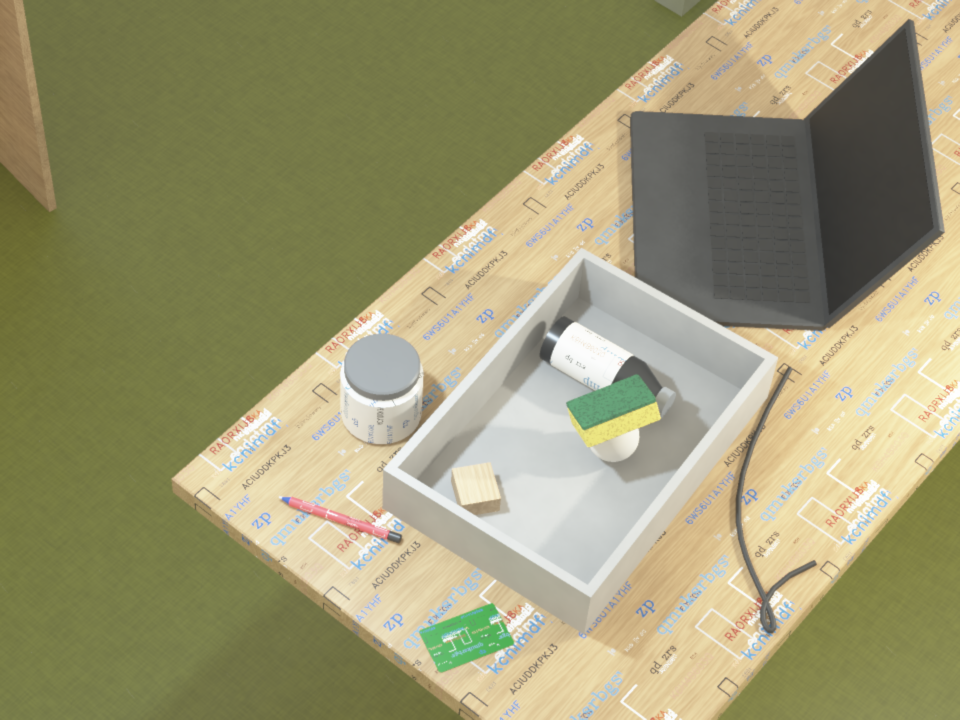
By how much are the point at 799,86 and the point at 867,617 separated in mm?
792

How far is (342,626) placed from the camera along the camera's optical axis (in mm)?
2963

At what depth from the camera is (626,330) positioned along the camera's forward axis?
2.445 meters

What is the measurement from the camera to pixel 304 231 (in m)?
3.392

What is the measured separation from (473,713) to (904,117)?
2.825 ft

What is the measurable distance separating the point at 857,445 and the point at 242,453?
0.681 metres

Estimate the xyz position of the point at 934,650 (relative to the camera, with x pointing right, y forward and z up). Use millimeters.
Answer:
(639, 2988, -408)

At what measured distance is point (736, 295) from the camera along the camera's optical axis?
2.472 m

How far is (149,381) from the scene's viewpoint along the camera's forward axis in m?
3.199

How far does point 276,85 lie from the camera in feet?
11.750

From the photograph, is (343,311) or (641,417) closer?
(641,417)

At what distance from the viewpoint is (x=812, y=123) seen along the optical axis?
2628 millimetres

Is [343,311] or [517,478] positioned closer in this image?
[517,478]

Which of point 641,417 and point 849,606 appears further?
point 849,606

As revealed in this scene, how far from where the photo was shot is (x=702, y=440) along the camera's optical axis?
2269 millimetres

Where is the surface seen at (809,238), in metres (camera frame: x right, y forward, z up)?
(0.392, 2.532, 0.145)

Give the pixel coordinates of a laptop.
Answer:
(789,199)

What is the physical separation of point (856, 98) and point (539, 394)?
0.550 m
